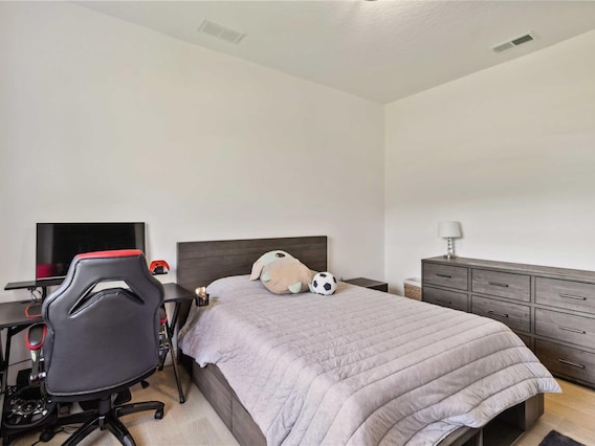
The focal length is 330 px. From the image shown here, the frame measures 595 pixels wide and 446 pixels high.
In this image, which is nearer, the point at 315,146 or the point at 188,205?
the point at 188,205

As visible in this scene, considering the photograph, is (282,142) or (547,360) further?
(282,142)

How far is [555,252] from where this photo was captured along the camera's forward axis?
299 cm

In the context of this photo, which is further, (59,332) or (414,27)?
(414,27)

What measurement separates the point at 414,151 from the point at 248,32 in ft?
8.16

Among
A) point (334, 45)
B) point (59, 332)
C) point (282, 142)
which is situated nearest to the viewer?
point (59, 332)

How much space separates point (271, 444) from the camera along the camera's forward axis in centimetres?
145

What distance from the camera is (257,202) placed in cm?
339

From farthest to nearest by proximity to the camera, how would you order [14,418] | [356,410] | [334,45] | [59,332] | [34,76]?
1. [334,45]
2. [34,76]
3. [14,418]
4. [59,332]
5. [356,410]

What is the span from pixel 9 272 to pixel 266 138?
238 cm

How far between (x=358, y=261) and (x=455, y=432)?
2842mm

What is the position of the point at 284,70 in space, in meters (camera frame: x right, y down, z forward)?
(-0.14, -1.64, 3.50)

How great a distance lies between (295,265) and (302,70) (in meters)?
2.09

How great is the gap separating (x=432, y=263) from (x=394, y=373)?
2.33m

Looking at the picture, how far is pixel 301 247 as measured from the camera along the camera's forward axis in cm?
362

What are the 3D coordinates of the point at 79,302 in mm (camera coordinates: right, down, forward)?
(-1056, 383, 1580)

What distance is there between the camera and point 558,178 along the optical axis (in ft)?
9.72

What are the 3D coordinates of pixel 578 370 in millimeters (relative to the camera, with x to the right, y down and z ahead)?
(2179, 1140, 2505)

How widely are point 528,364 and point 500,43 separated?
2688 mm

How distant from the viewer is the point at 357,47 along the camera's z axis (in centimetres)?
298

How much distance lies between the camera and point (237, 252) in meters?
3.19

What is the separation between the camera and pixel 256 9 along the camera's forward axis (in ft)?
8.04

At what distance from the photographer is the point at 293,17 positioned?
2536mm
